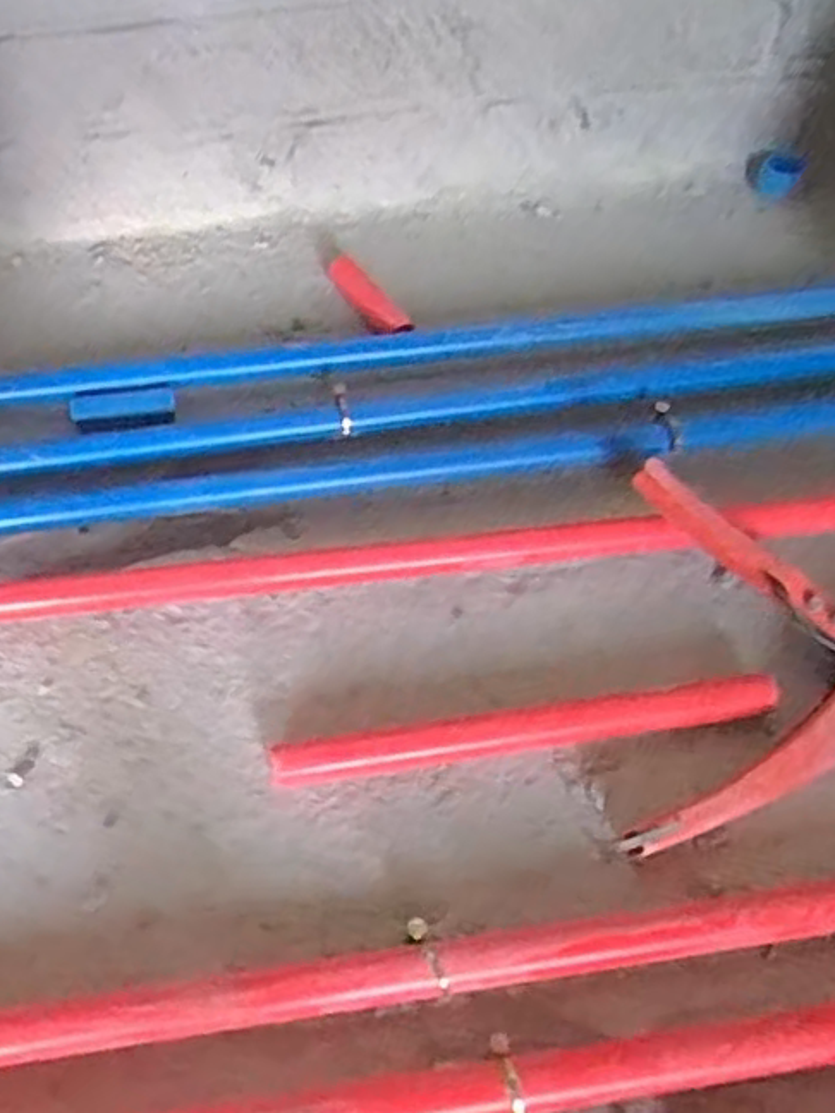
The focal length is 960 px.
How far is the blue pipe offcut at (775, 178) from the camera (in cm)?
69.7
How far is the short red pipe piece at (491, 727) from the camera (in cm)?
45.5
